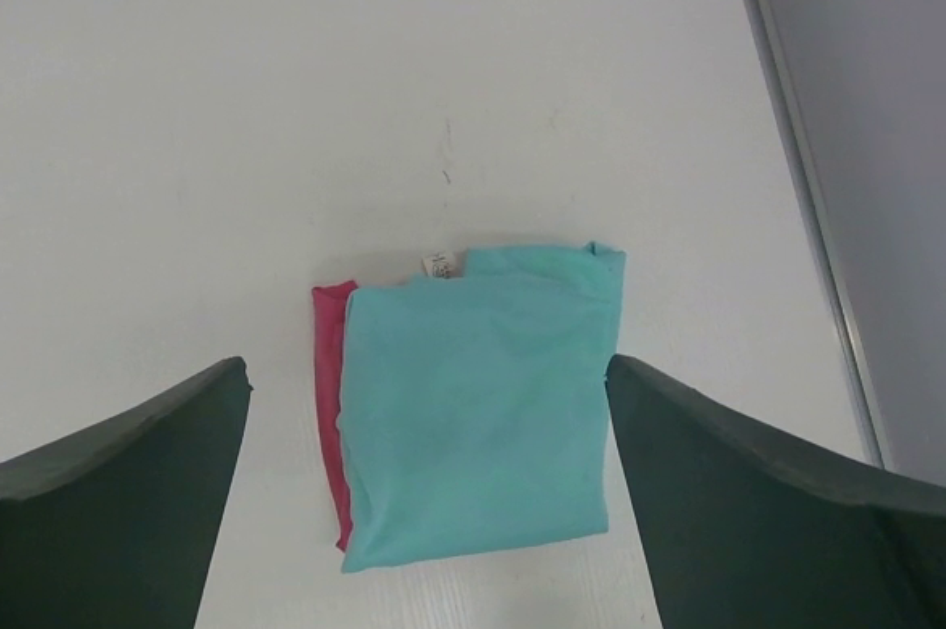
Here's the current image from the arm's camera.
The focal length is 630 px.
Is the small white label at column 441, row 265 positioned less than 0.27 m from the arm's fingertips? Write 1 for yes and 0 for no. 0
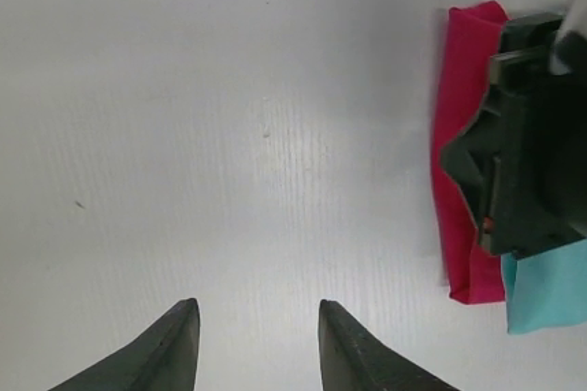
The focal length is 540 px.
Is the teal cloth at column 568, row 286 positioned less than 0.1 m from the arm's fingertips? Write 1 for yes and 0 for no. 0
